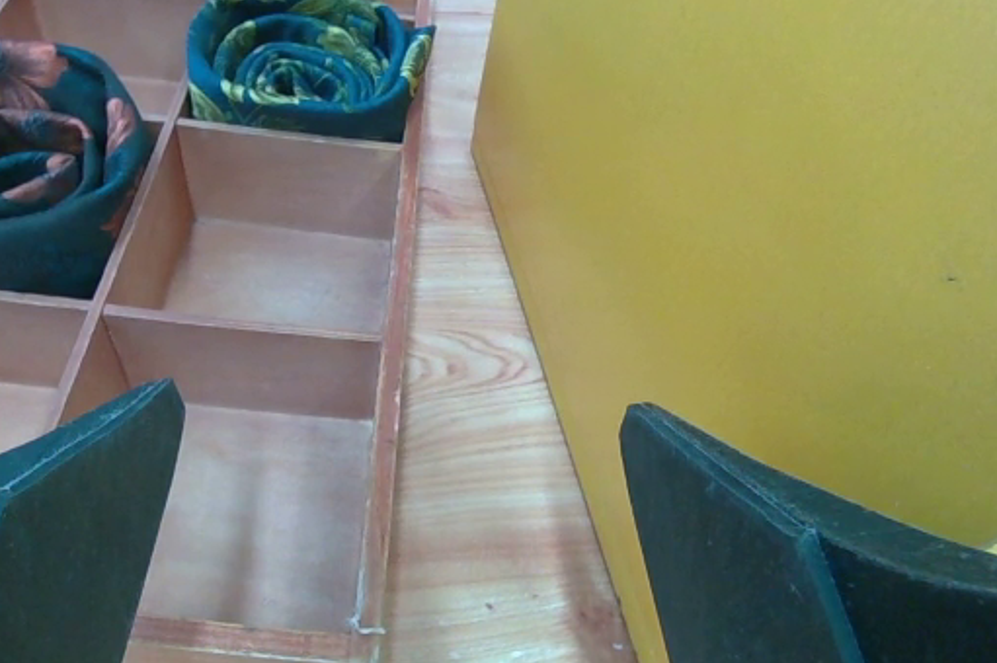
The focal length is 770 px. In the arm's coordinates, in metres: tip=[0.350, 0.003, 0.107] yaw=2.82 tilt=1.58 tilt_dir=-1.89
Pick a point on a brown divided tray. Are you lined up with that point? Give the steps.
Brown divided tray: at (256, 287)
Going straight down, the gripper lands at: (388, 520)
Gap right in the image ≈ -0.052 m
Gap up in the image ≈ 0.107 m
Image right, in the arm's axes = (cos(yaw), sin(yaw)) = (cos(2.82), sin(2.82)) = (-0.949, 0.316)
Image up, in the arm's axes = (-sin(yaw), cos(yaw)) = (-0.316, -0.949)
Move = gap right * image right + gap up * image up = -0.052 * (-0.949, 0.316) + 0.107 * (-0.316, -0.949) = (0.016, -0.118) m
Goal = tip + move = (0.350, 0.003) + (0.016, -0.118) = (0.366, -0.115) m
Length of the move = sqrt(0.016^2 + (-0.118)^2) = 0.119 m
Lined up (within 0.02 m)? 0.119 >= 0.02, so no
